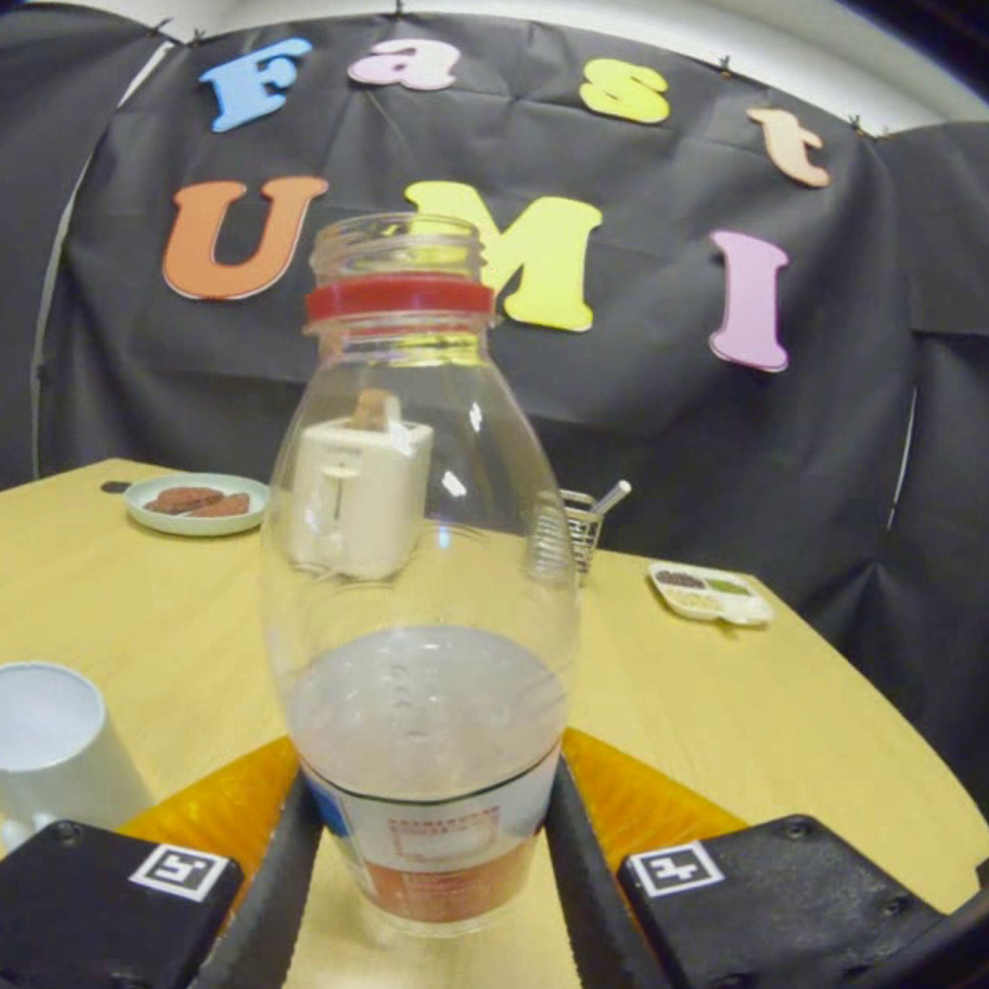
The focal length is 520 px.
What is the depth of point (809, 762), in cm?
28.0
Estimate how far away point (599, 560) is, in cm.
69.5
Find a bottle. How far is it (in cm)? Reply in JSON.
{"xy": [422, 606], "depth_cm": 8.6}
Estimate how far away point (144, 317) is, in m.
0.863
